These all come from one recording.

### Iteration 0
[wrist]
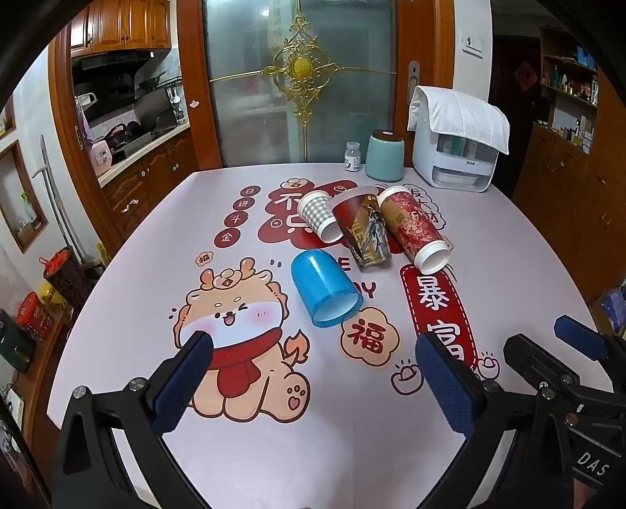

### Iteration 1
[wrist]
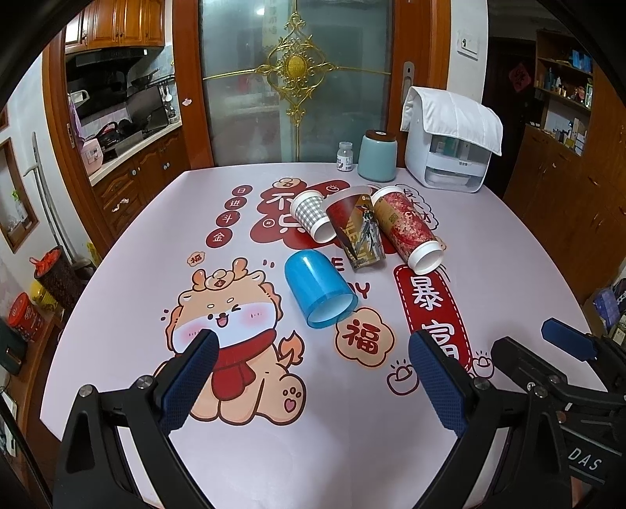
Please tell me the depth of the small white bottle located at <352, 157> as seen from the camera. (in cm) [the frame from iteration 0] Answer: Roughly 66.0 cm.
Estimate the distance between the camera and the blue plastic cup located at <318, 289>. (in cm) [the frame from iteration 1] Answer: Looks like 29.6 cm.
